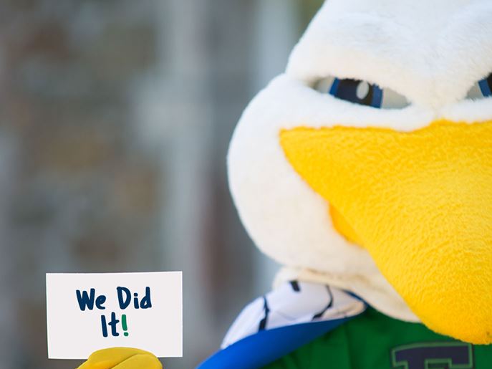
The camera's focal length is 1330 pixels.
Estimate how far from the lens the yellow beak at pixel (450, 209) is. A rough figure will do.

5 feet

